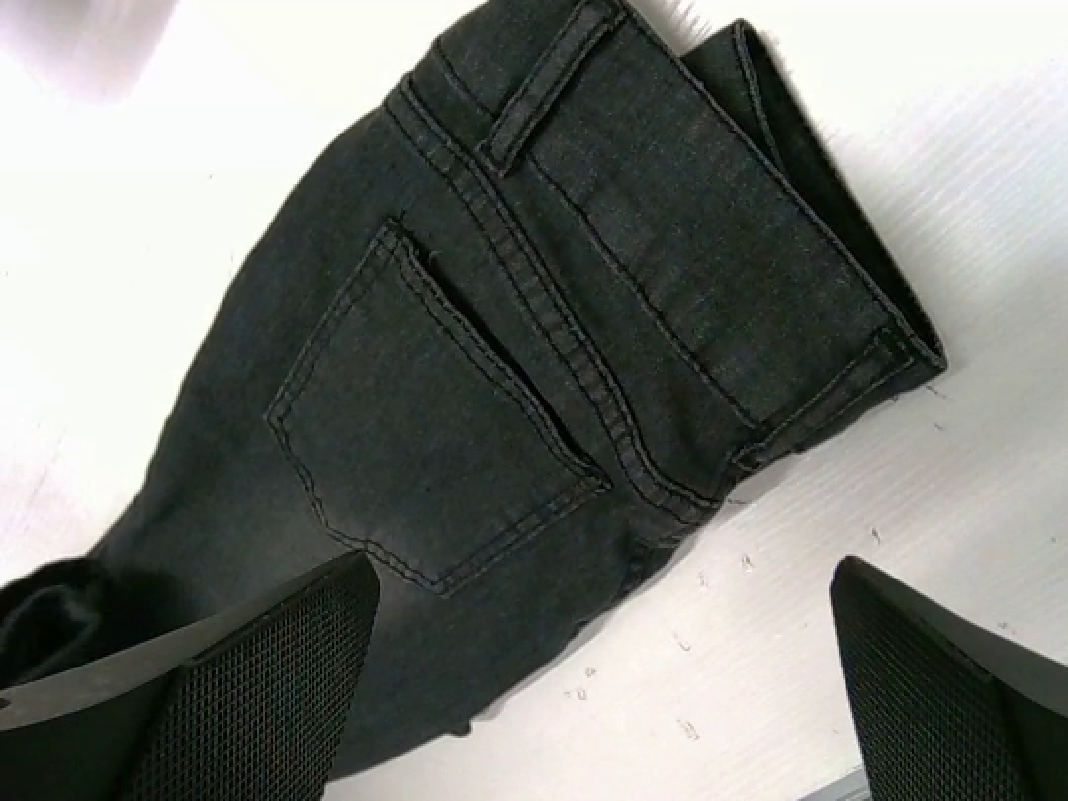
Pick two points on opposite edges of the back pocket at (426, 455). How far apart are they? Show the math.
Actual size: about 11.1 cm
Opposite edges: (321, 325), (505, 553)
Size in the image = sqrt((505 - 321)^2 + (553 - 325)^2) = 293 px
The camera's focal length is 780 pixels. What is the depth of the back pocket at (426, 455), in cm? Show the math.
Distance from the camera = focal length * actual size / size in the image = 780 * 11.1 / 293 = 29.5 cm
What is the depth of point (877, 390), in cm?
23.0
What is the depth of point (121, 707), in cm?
7.7
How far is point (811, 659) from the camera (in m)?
0.32
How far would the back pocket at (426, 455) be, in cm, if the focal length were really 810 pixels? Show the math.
Distance from the camera = focal length * actual size / size in the image = 810 * 11.1 / 293 = 30.7 cm
